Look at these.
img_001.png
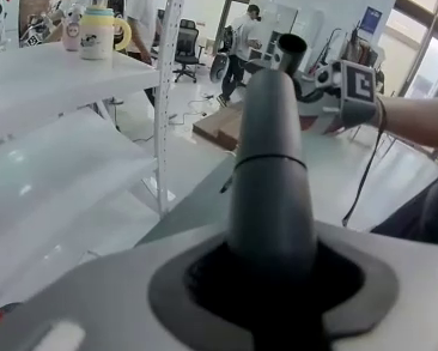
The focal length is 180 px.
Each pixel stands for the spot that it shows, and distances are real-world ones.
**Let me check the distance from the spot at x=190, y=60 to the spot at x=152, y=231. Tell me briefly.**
I get 327.1 centimeters.

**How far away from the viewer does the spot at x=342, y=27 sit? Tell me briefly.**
The spot at x=342, y=27 sits about 192.5 centimeters away.

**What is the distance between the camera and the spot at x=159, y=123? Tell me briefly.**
Looks like 66.5 centimeters.

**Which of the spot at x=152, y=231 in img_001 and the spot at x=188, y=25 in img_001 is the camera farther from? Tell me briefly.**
The spot at x=188, y=25 in img_001 is further.

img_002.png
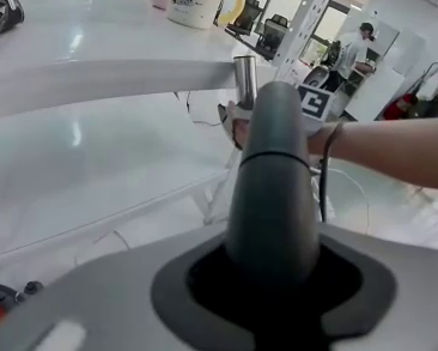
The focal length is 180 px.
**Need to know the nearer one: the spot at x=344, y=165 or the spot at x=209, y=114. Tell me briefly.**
Closer: the spot at x=344, y=165

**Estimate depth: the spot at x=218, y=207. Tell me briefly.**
Maybe 86.8 centimeters.

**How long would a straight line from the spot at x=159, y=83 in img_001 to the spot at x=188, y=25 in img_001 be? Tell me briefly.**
356.6 centimeters or so.

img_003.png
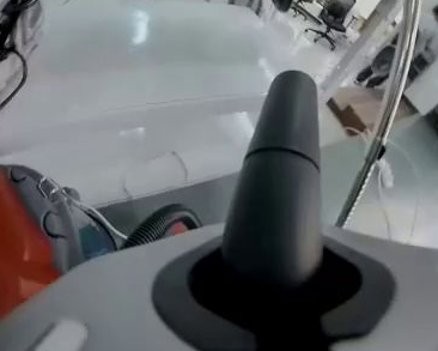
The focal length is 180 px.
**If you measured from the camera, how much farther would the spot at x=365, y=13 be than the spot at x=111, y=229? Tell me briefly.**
Close to 133.3 centimeters.

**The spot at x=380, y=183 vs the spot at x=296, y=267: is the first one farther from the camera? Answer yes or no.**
Yes

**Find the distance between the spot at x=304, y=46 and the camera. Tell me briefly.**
I'd say 199.8 centimeters.

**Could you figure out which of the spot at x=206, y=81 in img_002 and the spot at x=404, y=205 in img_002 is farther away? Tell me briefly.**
Probably the spot at x=404, y=205 in img_002.

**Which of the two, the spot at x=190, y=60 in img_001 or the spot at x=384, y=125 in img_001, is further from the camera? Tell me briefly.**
The farther one is the spot at x=190, y=60 in img_001.

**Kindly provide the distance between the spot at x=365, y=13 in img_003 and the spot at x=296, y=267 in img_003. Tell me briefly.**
Close to 452.8 centimeters.

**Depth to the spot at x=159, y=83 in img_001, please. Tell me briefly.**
About 54.7 centimeters from the camera.

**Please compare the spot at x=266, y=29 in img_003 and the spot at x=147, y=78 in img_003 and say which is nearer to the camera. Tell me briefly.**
Should be the spot at x=147, y=78 in img_003.

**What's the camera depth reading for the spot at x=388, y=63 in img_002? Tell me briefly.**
Somewhere near 158.3 centimeters.

